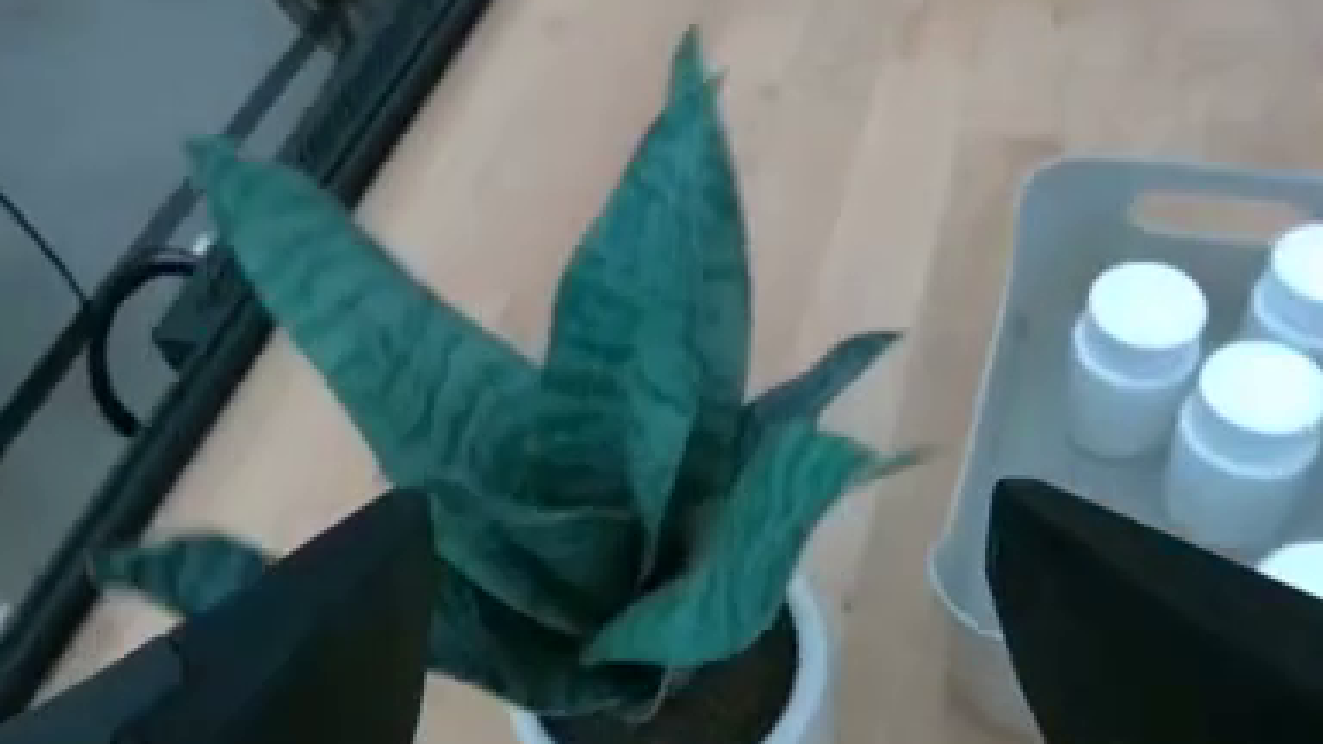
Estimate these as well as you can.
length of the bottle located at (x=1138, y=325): 0.071 metres
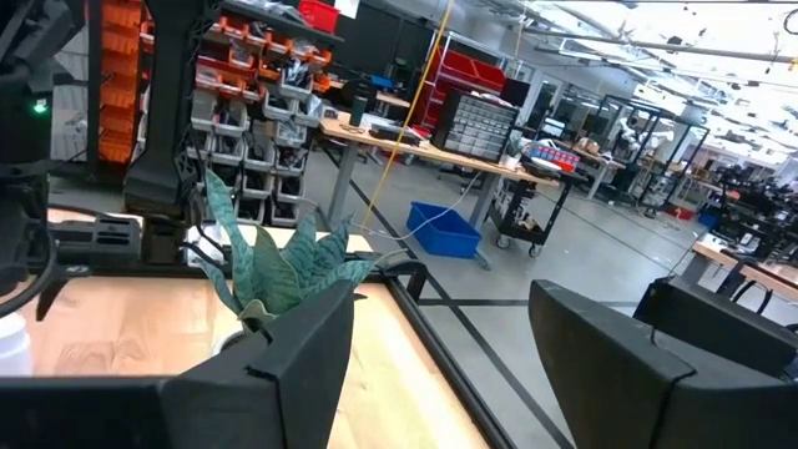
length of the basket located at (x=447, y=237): 0.564 metres
